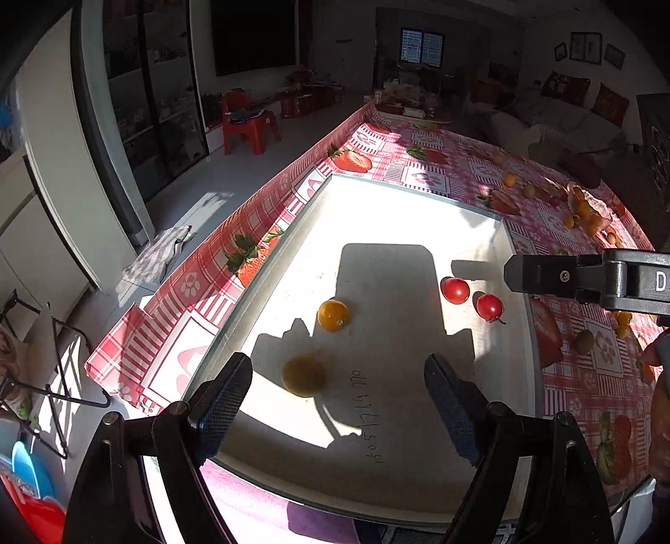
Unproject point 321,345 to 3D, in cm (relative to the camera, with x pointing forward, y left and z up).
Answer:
(17.6, 1.1, -4.1)

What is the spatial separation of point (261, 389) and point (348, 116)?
3.312 meters

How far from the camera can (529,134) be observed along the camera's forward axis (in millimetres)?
1133

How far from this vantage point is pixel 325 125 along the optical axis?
232.9 centimetres

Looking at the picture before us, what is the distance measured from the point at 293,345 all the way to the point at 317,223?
13.5 cm

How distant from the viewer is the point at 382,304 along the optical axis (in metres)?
0.201

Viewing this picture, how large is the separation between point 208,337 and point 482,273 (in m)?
0.249

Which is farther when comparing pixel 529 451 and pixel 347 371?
pixel 347 371

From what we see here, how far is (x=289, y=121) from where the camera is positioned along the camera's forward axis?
2.458 m

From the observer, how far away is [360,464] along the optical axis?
0.408ft

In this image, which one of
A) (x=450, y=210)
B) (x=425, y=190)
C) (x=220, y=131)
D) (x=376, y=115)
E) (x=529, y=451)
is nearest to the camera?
(x=529, y=451)

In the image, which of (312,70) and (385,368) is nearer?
(385,368)

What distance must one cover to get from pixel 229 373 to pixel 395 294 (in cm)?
14.9

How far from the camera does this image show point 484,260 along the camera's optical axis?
0.240m

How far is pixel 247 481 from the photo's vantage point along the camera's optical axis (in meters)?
0.091

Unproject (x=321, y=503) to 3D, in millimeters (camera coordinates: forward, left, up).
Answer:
(92, 8, -104)

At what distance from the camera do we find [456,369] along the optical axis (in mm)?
165

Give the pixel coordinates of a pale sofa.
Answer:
(557, 121)
